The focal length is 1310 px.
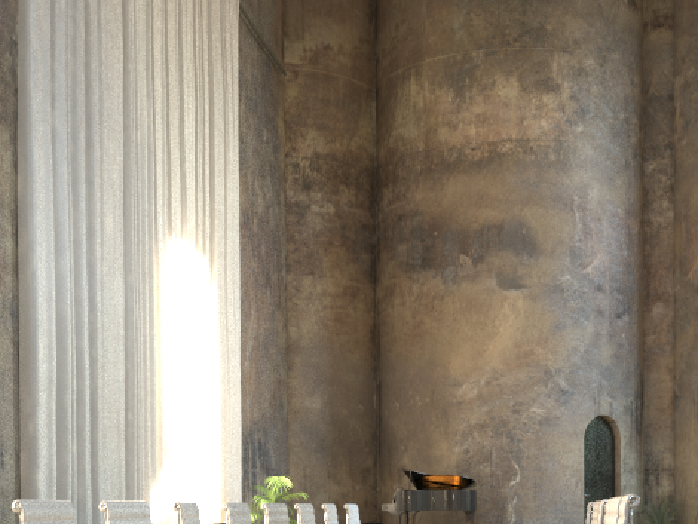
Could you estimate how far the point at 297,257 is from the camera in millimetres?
24388

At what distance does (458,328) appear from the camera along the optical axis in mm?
23438

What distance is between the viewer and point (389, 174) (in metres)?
25.2

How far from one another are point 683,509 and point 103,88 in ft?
45.7

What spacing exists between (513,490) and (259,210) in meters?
6.47

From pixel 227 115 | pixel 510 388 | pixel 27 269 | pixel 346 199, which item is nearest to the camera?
pixel 27 269

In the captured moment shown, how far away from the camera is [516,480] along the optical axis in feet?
74.3

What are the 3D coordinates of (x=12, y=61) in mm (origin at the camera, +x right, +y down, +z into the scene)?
(-3120, -1801, 12905)

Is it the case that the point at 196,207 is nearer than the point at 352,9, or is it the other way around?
the point at 196,207

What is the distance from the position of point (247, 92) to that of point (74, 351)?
31.2 ft

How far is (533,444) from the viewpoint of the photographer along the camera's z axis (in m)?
22.8

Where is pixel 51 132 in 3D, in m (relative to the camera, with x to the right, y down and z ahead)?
(-2.86, -1.20, 13.20)

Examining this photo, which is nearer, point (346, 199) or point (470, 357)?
point (470, 357)

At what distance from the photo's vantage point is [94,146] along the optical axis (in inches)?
562

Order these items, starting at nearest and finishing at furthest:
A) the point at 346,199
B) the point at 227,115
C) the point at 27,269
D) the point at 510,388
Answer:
the point at 27,269, the point at 227,115, the point at 510,388, the point at 346,199

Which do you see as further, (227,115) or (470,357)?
(470,357)

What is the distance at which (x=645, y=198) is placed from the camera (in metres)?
25.2

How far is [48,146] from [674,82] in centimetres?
1534

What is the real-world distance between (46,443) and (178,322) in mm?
4628

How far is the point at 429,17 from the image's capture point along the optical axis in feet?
81.2

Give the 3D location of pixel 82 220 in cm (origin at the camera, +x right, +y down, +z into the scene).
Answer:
(-271, -40, 1375)

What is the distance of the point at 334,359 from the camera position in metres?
24.4

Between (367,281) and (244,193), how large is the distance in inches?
180
